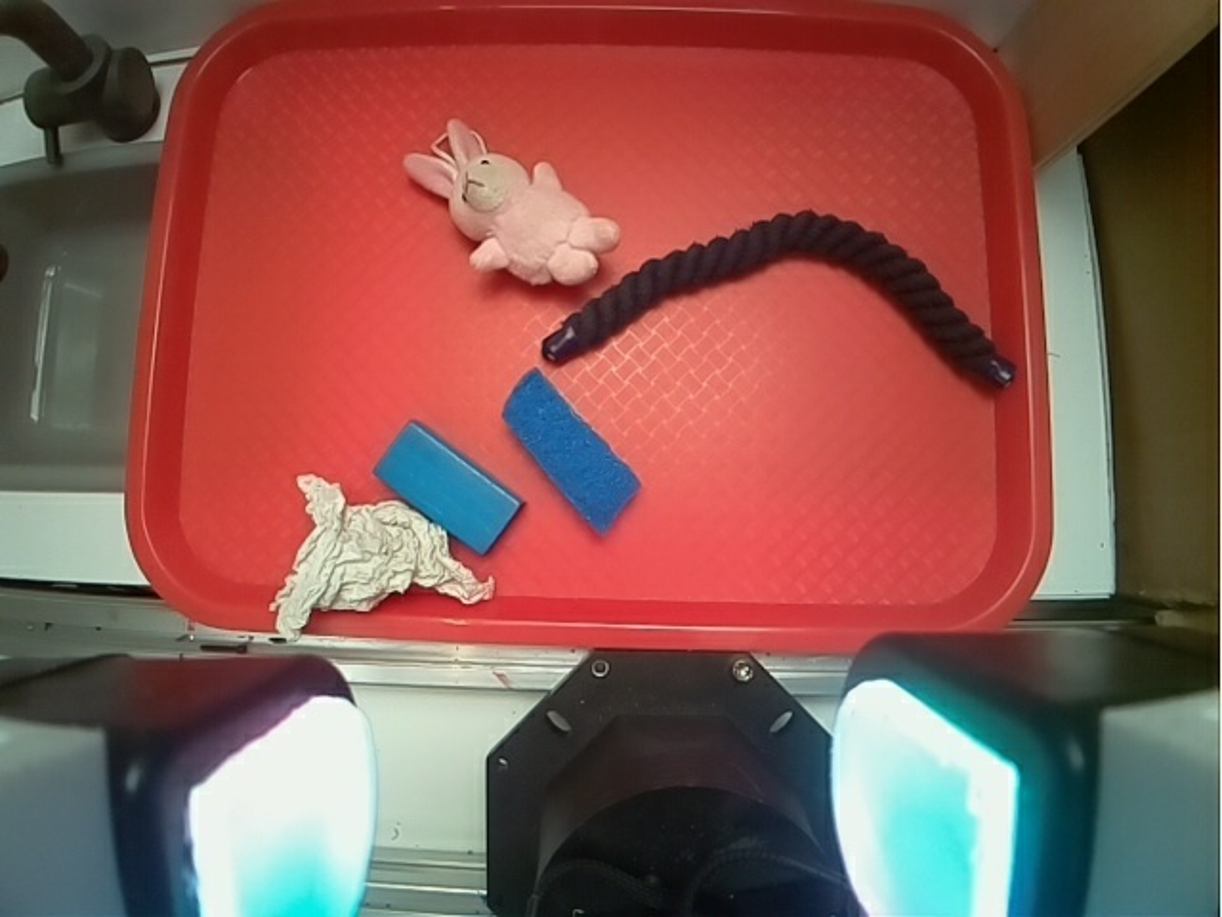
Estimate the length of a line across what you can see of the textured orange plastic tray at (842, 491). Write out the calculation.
Real span: about 41.5 cm
Opposite edges: (142, 325), (1041, 325)
Span in pixels = 1041 - 142 = 899 px
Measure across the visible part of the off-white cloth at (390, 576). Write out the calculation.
Real span: about 7.9 cm
Opposite edges: (297, 556), (485, 598)
Span in pixels = sqrt((485 - 297)^2 + (598 - 556)^2) = 193 px
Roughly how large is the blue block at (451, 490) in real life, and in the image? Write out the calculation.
Real span: about 6.0 cm
Opposite edges: (392, 446), (502, 529)
Span in pixels = sqrt((502 - 392)^2 + (529 - 446)^2) = 138 px
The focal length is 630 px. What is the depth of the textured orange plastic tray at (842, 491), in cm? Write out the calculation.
Distance = focal length * real span / span in pixels = 630 * 41.5 / 899 = 29.1 cm
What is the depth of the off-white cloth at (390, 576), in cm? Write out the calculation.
Distance = focal length * real span / span in pixels = 630 * 7.9 / 193 = 25.8 cm
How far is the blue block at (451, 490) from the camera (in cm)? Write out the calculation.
Distance = focal length * real span / span in pixels = 630 * 6.0 / 138 = 27.4 cm
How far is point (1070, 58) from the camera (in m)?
0.244
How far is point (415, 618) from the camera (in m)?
0.266
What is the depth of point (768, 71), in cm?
29.6
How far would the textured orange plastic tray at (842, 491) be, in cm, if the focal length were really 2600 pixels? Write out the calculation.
Distance = focal length * real span / span in pixels = 2600 * 41.5 / 899 = 120.0 cm
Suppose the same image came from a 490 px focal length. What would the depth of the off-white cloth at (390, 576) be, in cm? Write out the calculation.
Distance = focal length * real span / span in pixels = 490 * 7.9 / 193 = 20.1 cm
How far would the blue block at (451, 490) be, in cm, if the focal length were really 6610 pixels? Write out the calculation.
Distance = focal length * real span / span in pixels = 6610 * 6.0 / 138 = 287.4 cm
